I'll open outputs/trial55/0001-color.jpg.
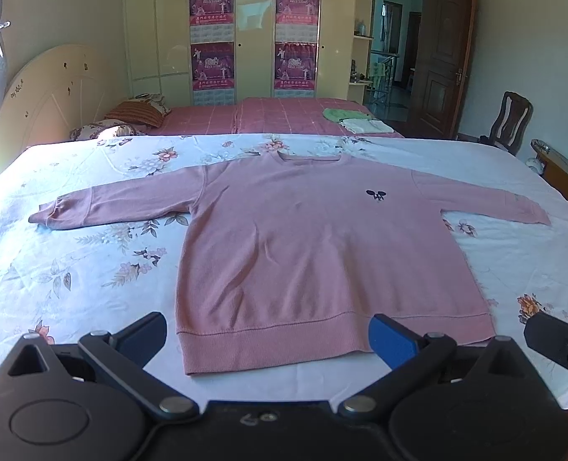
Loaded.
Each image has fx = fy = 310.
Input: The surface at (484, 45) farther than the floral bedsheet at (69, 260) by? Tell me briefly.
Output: The surface at (484, 45) sits 69.4 inches further back.
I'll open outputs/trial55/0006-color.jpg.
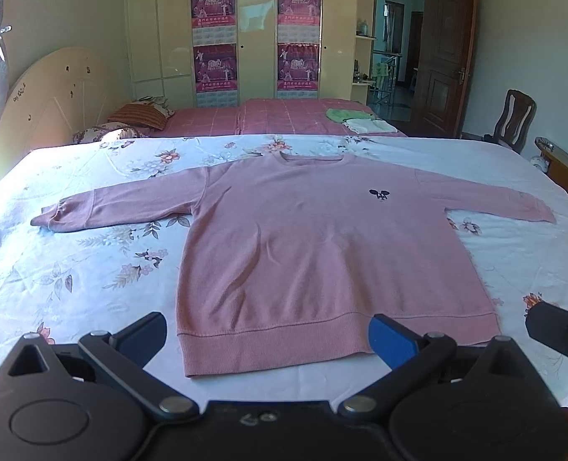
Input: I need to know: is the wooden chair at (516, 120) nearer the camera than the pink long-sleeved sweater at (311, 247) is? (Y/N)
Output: N
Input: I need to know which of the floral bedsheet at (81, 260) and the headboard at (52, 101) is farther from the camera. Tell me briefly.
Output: The headboard lies farther out.
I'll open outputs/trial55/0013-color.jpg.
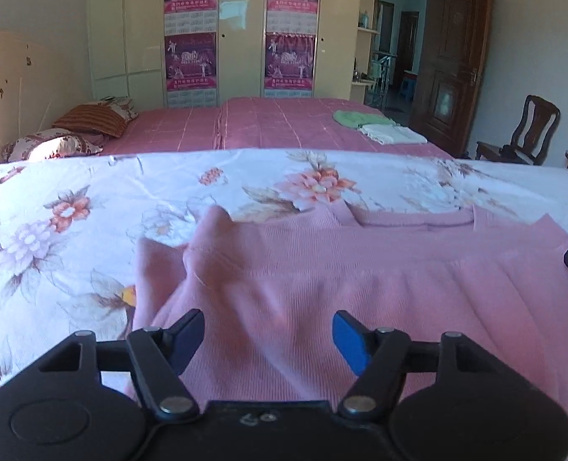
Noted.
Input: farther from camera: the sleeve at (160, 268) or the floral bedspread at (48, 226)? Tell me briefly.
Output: Farther: the floral bedspread
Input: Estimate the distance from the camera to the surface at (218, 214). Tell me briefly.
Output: I'd say 9.7 inches.
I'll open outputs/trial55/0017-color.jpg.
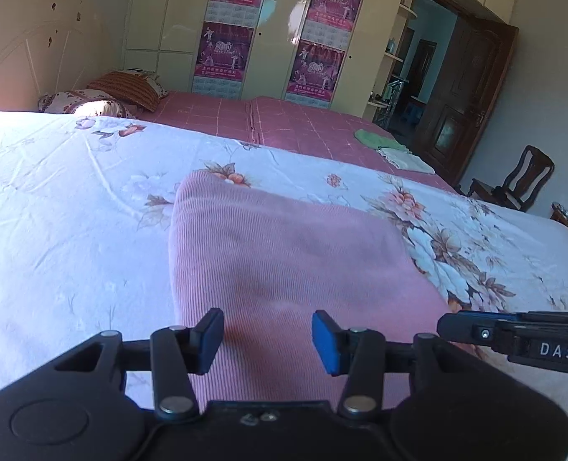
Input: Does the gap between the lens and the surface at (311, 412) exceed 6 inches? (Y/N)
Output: N
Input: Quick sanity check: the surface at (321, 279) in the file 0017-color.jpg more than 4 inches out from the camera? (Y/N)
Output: Y
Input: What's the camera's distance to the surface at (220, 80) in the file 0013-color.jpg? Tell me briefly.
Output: Its depth is about 83.8 inches.
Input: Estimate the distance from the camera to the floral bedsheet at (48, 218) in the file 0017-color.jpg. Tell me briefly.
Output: Depth: 9.6 inches.
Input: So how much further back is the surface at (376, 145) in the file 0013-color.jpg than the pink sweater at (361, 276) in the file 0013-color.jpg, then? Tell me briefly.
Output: 38.0 inches farther.
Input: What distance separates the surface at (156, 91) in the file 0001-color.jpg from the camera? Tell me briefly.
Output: Estimated at 98.9 inches.
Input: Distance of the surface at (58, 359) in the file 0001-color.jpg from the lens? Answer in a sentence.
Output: The surface at (58, 359) in the file 0001-color.jpg sits about 2.6 inches away.
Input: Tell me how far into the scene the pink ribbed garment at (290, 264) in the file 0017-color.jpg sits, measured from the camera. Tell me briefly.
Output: It's roughly 9.2 inches from the lens.
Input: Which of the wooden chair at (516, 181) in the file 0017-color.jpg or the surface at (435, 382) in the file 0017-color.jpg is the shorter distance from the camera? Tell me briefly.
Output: The surface at (435, 382) in the file 0017-color.jpg is closest.
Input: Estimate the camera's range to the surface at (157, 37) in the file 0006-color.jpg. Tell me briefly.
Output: I'd estimate 86.8 inches.
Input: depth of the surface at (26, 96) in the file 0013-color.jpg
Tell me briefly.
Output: Close to 39.5 inches.
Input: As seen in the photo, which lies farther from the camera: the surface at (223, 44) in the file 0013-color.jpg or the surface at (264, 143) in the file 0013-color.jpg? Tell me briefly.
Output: The surface at (223, 44) in the file 0013-color.jpg, I'd say.
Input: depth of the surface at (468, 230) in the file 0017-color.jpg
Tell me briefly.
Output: It's about 18.8 inches away.
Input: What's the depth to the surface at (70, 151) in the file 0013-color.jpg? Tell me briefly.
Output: The depth is 39.1 inches.
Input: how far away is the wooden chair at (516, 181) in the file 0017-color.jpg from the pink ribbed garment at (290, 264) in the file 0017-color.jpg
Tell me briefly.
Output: About 115.3 inches, straight-line.
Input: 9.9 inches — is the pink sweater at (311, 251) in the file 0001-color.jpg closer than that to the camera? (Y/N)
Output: N
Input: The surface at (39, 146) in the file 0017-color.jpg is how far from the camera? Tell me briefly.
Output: Roughly 12.6 inches.
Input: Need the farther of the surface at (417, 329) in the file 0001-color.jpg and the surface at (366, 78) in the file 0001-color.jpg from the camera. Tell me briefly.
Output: The surface at (366, 78) in the file 0001-color.jpg is further away.
